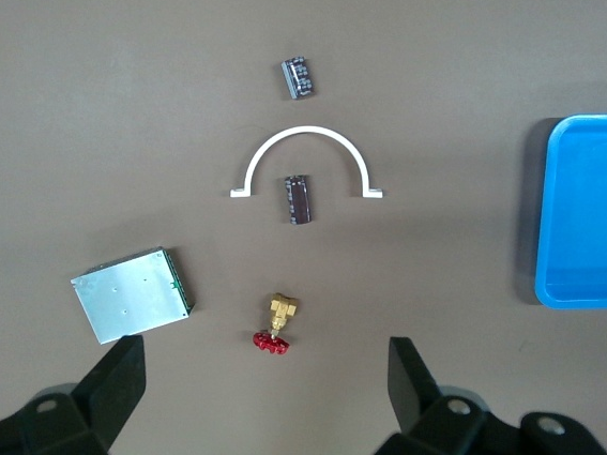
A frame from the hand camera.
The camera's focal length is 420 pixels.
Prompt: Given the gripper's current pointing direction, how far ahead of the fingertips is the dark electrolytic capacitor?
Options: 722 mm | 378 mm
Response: 378 mm

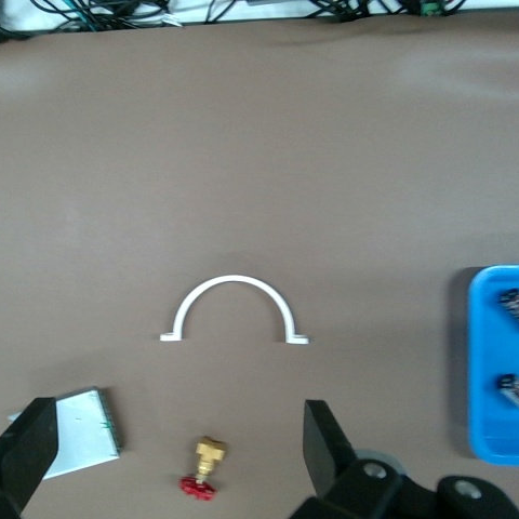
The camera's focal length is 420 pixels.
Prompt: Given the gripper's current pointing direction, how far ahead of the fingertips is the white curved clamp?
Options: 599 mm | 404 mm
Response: 404 mm

